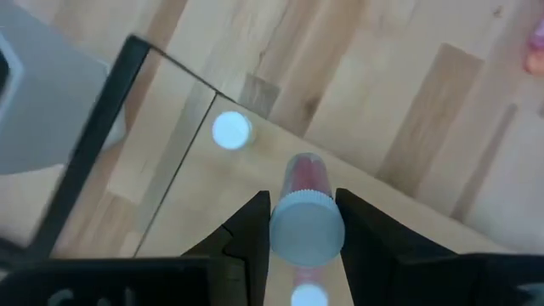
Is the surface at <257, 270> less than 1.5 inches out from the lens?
no

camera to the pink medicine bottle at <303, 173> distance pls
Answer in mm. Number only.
110

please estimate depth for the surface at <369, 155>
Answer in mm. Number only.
295

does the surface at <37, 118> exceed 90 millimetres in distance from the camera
yes

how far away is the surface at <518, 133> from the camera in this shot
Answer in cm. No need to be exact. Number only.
29

